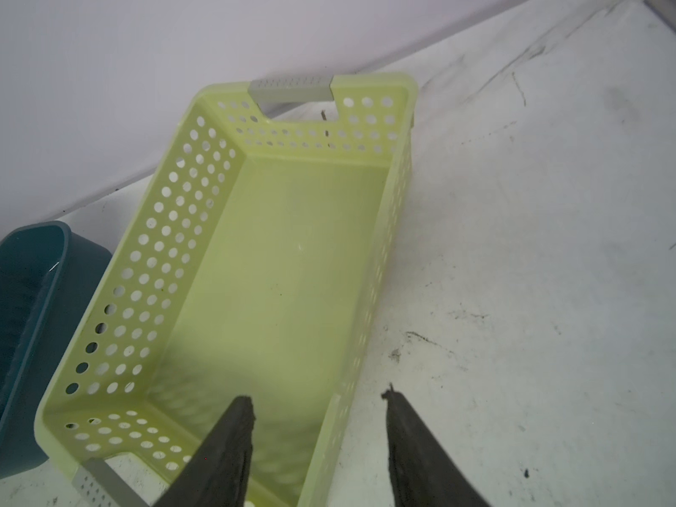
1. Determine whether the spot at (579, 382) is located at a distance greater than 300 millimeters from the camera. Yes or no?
no
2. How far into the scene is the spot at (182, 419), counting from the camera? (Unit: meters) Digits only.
0.245
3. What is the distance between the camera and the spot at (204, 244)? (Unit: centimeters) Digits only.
29.5
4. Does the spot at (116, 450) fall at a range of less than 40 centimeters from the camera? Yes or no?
yes
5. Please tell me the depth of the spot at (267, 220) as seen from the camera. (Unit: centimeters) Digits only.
28.6
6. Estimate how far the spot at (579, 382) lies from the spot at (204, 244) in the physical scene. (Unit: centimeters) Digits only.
31.7
